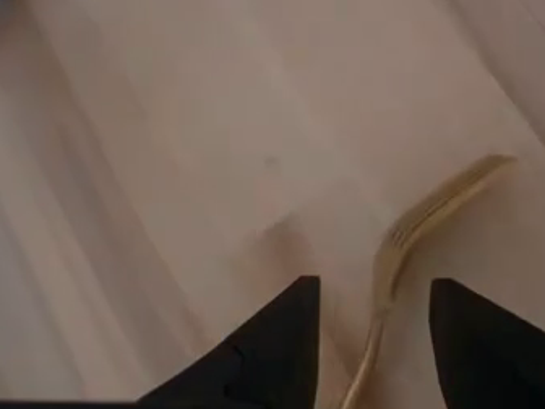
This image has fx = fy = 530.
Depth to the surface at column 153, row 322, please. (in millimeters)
Approximately 173 millimeters.

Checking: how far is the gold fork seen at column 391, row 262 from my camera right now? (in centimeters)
Around 14.3 centimeters.

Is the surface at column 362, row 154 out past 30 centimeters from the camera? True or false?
false

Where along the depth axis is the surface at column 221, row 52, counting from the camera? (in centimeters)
16.8 centimeters, roughly.

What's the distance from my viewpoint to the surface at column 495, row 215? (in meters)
The depth is 0.133 meters.

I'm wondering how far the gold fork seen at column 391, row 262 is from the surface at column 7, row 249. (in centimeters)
approx 13.9 centimeters

